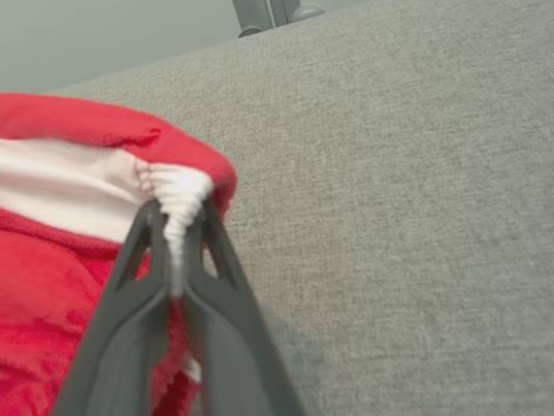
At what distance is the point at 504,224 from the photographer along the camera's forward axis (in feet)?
0.537

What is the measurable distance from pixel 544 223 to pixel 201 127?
0.136m

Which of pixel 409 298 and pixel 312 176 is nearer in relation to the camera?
pixel 409 298

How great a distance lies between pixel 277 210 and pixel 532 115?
92 mm

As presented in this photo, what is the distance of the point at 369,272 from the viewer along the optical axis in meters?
0.161

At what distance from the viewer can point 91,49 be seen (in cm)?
61.0

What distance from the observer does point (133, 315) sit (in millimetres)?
73

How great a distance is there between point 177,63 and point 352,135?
153 mm

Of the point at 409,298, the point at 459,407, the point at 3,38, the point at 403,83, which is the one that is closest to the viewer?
the point at 459,407

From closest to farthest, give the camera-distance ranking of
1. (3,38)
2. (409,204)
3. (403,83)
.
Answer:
(409,204) → (403,83) → (3,38)

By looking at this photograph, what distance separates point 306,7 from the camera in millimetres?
601

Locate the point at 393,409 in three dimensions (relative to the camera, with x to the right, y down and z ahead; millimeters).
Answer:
(26, 47, 133)

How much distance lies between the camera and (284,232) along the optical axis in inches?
6.98

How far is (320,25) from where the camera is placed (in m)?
0.308

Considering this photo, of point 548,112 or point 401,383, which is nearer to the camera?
point 401,383

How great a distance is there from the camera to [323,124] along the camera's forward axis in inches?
8.52

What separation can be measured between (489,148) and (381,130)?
3.7cm

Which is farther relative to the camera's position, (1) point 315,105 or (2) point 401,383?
(1) point 315,105

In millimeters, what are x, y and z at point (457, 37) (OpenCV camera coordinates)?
(79, -76, 245)

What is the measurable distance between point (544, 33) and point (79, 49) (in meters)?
0.537

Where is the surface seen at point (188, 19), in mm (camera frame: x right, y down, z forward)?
(-104, -228, 595)

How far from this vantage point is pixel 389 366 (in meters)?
0.140

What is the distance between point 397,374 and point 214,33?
1.788 ft
